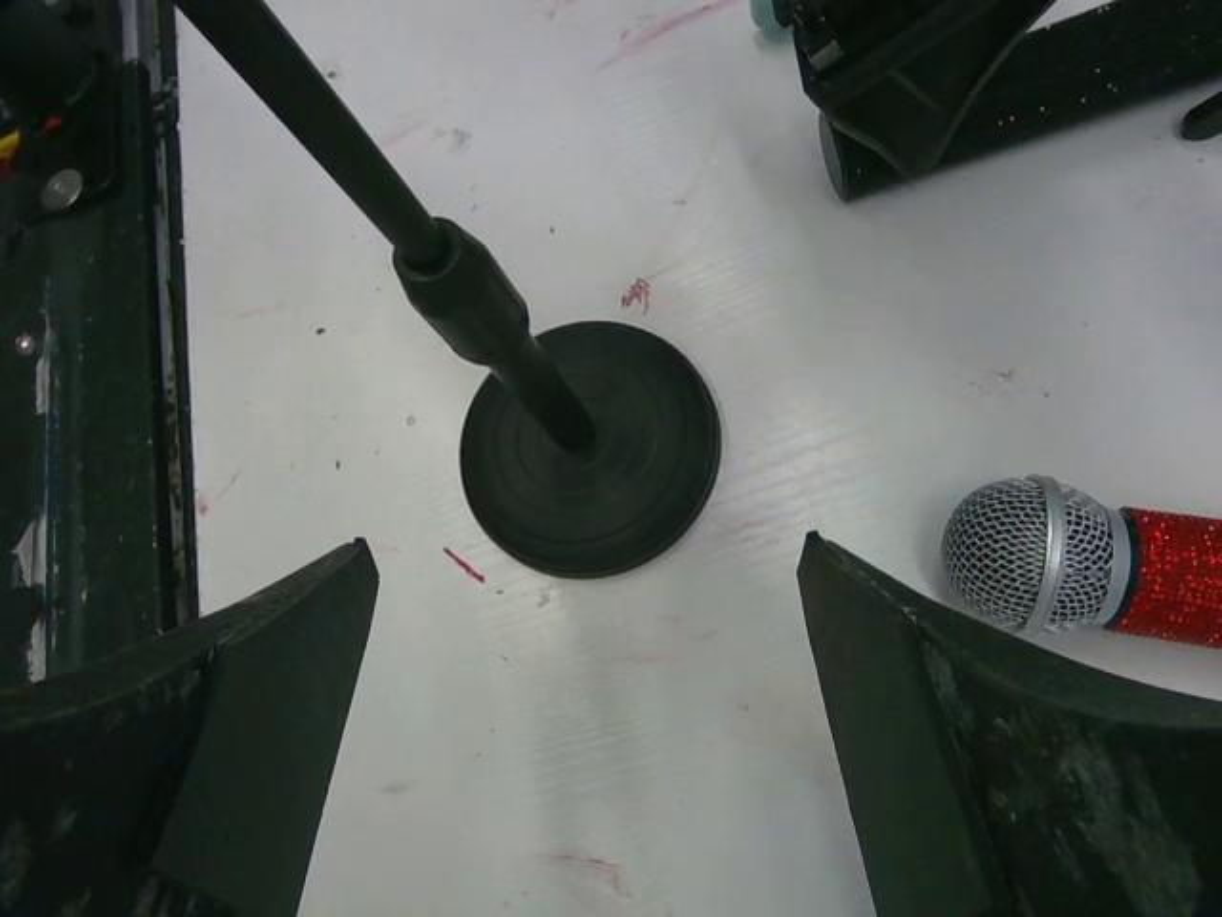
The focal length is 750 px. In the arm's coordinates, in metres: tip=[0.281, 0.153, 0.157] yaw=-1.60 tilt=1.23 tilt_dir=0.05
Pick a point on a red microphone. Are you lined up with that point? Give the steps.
Red microphone: at (1037, 554)
Going straight down, the gripper lands at: (686, 643)
Error right in the image: about 0.112 m
Error up in the image: about 0.016 m
Image right, in the arm's axes = (cos(yaw), sin(yaw)) = (cos(-1.60), sin(-1.60)) = (-0.029, -1.000)
Image up, in the arm's axes = (-sin(yaw), cos(yaw)) = (1.000, -0.029)
Move = error right * image right + error up * image up = 0.112 * (-0.029, -1.000) + 0.016 * (1.000, -0.029) = (0.013, -0.112) m
Target = tip + move = (0.281, 0.153) + (0.013, -0.112) = (0.294, 0.041) m
Length of the move = sqrt(0.013^2 + (-0.112)^2) = 0.113 m
Lined up (within 0.02 m)? 0.113 >= 0.02, so no
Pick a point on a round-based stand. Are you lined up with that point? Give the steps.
Round-based stand: at (592, 514)
Going straight down, the gripper lands at: (686, 643)
Error right in the image: about -0.034 m
Error up in the image: about 0.050 m
Image right, in the arm's axes = (cos(yaw), sin(yaw)) = (cos(-1.60), sin(-1.60)) = (-0.029, -1.000)
Image up, in the arm's axes = (-sin(yaw), cos(yaw)) = (1.000, -0.029)
Move = error right * image right + error up * image up = -0.034 * (-0.029, -1.000) + 0.050 * (1.000, -0.029) = (0.051, 0.033) m
Target = tip + move = (0.281, 0.153) + (0.051, 0.033) = (0.332, 0.186) m
Length of the move = sqrt(0.051^2 + 0.033^2) = 0.061 m
Lined up (within 0.02 m)? 0.061 >= 0.02, so no
